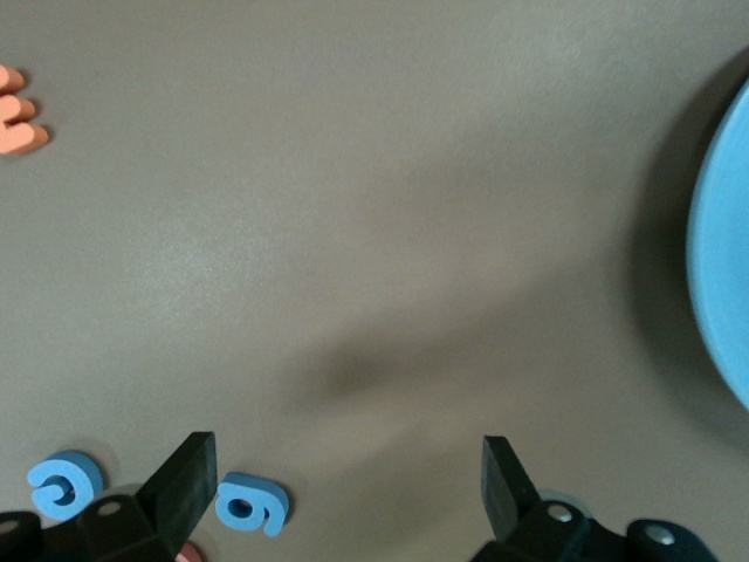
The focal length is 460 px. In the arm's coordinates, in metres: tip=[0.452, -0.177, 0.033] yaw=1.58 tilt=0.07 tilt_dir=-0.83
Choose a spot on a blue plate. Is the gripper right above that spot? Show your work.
Blue plate: pixel (719, 219)
Spot straight below the gripper: (360, 411)
Gap right in the image ≈ 0.139 m
Gap up in the image ≈ 0.084 m
Image right, in the arm's axes = (cos(yaw), sin(yaw)) = (cos(1.58), sin(1.58)) = (-0.009, 1.000)
Image up, in the arm's axes = (-sin(yaw), cos(yaw)) = (-1.000, -0.009)
Move = gap right · image right + gap up · image up = 0.139 · (-0.009, 1.000) + 0.084 · (-1.000, -0.009) = (-0.085, 0.138) m
Goal = tip + move = (0.452, -0.177) + (-0.085, 0.138) = (0.367, -0.039) m
Length of the move = √((-0.085)² + 0.138²) = 0.162 m
Lined up (within 0.02 m)? 0.162 ≥ 0.02, so no
